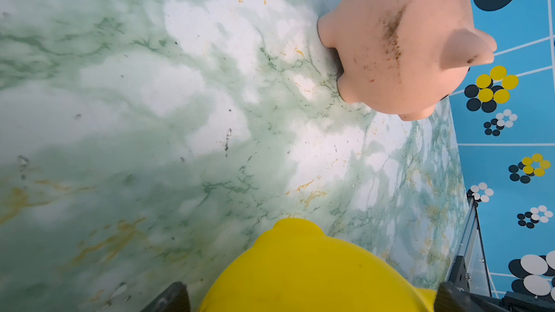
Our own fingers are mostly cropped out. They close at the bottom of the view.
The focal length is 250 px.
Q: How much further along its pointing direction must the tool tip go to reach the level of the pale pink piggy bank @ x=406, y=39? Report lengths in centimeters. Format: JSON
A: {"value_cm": 12.3}
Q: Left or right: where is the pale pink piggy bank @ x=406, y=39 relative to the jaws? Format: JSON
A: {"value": "right"}
